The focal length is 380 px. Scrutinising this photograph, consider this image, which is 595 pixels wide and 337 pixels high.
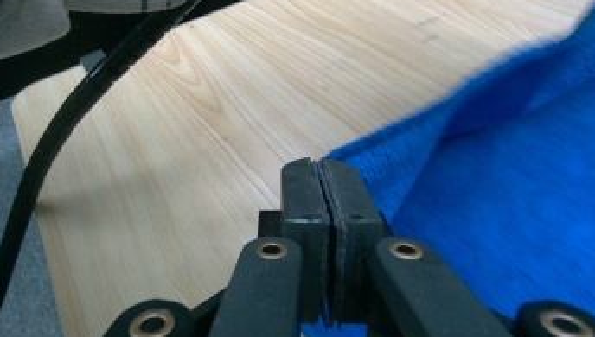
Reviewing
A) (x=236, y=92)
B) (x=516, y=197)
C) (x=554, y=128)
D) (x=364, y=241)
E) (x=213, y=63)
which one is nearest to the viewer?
(x=364, y=241)

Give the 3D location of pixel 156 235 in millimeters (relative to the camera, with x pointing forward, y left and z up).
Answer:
(197, 75, -36)

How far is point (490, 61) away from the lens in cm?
27.2

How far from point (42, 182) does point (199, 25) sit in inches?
8.12

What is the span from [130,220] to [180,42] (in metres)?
0.187

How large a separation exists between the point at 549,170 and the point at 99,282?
23.8 centimetres

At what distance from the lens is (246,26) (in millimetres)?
336

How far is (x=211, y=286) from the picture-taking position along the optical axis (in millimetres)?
176

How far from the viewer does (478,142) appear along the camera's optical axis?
0.222 metres

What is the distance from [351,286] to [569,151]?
0.194 meters

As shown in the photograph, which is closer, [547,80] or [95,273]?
[95,273]

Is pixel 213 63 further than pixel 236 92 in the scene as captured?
Yes

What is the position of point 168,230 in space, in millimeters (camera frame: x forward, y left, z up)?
(198, 69, -33)

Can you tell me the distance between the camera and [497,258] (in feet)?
0.568

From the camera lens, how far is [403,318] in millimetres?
57

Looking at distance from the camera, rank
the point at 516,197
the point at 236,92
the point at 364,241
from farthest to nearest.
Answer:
the point at 236,92, the point at 516,197, the point at 364,241

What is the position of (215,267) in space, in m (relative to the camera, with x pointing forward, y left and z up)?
(0.182, 0.040, -0.048)

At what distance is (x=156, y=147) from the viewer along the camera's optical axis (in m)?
0.241

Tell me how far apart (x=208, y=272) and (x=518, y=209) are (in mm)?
155

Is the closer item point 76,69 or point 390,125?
point 390,125

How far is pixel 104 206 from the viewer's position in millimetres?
212

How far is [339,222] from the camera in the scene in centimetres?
7.8

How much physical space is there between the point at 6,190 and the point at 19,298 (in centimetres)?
38.2
